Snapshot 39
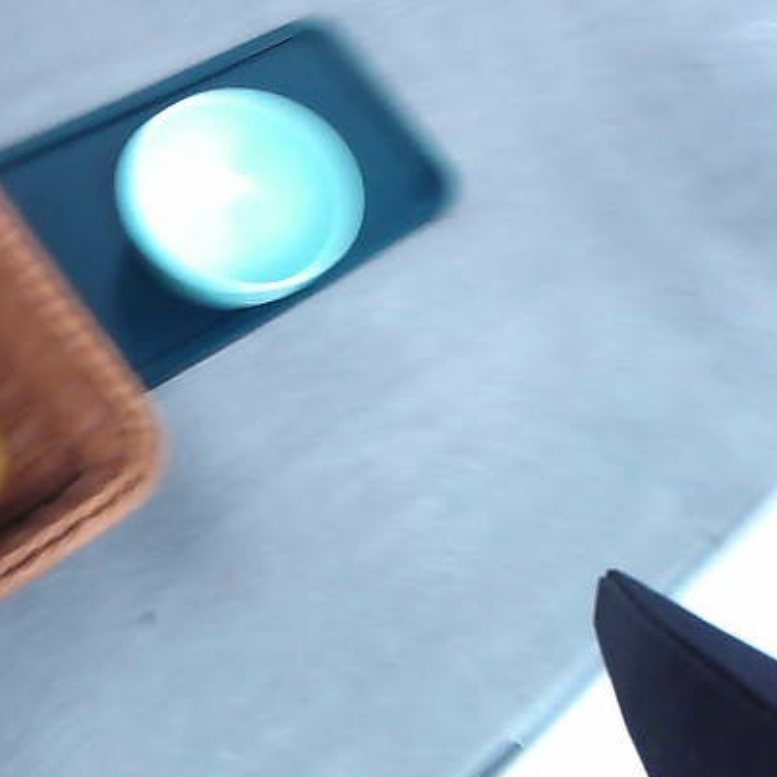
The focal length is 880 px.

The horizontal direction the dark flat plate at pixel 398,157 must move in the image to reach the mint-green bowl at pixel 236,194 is left.
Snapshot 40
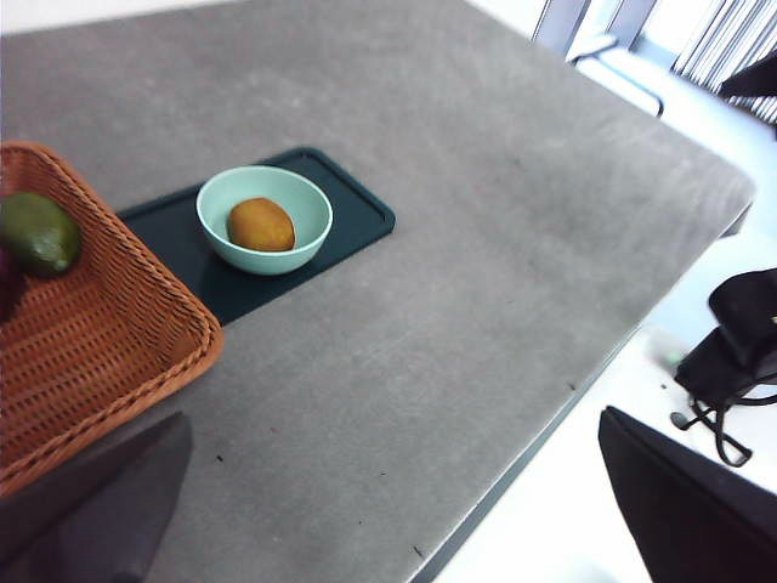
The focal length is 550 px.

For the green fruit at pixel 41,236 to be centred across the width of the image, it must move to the right.
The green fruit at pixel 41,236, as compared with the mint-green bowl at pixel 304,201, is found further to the left in the image.
